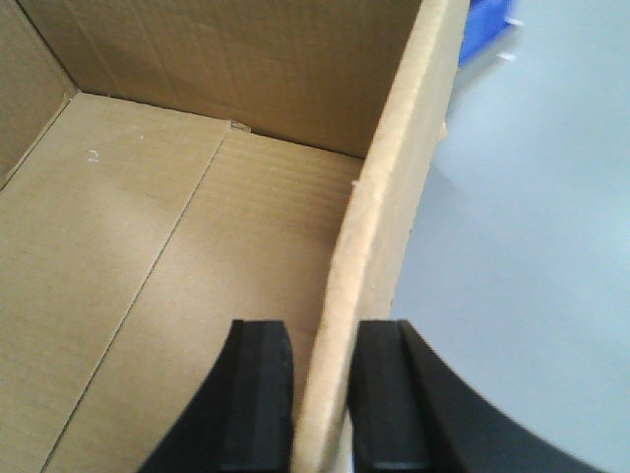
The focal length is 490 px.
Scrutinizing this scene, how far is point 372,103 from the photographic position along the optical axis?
0.29 meters

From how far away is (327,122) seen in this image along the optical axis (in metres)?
0.32

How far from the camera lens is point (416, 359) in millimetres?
90

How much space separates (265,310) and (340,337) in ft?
0.66

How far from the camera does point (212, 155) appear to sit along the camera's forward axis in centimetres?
35.2

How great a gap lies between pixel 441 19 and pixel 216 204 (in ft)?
0.73

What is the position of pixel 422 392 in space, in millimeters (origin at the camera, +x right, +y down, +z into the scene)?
(18, 29, 81)

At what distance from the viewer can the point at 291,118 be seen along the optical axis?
0.33 metres

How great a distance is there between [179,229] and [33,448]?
0.479ft

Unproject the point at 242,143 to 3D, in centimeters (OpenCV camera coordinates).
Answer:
(-5.3, -5.6, 35.6)

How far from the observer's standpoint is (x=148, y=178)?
0.35 meters

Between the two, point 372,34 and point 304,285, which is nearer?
point 372,34

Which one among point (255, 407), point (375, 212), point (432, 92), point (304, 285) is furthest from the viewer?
point (304, 285)

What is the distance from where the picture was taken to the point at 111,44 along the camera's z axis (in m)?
0.33

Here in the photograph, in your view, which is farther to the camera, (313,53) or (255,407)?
(313,53)

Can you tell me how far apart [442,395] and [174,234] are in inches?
10.69

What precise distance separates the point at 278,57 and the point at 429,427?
0.25 meters

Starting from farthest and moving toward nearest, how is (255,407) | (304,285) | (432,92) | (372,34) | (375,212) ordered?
1. (304,285)
2. (372,34)
3. (432,92)
4. (375,212)
5. (255,407)

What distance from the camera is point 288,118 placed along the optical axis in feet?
1.08

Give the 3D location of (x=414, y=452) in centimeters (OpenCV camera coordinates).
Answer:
(1.5, 3.5, 7.5)

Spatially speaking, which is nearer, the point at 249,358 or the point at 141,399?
the point at 249,358

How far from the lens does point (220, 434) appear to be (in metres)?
0.07

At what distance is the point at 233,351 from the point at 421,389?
0.121ft
